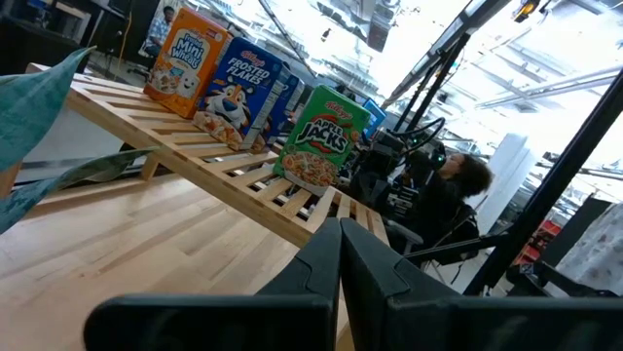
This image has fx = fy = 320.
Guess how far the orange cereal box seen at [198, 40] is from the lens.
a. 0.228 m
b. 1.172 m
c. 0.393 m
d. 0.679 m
c
